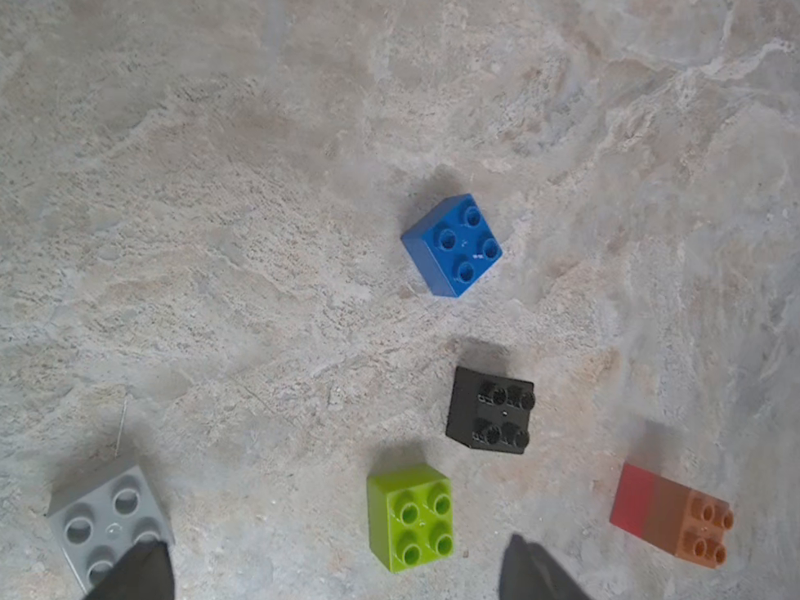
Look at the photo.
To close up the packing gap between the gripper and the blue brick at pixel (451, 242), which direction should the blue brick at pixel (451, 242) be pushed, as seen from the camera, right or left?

left

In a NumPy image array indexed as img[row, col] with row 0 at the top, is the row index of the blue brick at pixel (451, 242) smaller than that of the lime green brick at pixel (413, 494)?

yes

